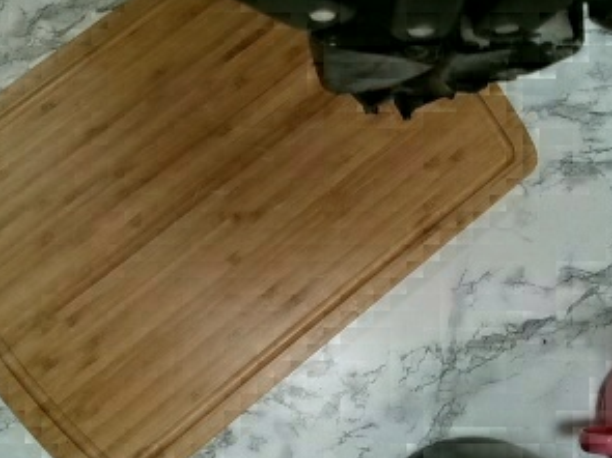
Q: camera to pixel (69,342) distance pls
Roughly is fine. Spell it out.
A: Forty-four centimetres
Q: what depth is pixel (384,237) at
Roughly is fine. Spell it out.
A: Forty-seven centimetres
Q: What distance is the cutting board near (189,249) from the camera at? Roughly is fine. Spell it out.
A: Forty-six centimetres
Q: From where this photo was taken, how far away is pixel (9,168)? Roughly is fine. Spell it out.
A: Forty-six centimetres
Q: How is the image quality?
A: Low resolution with blocky compression artifacts
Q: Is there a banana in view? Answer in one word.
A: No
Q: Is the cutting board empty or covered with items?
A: The cutting board is empty.
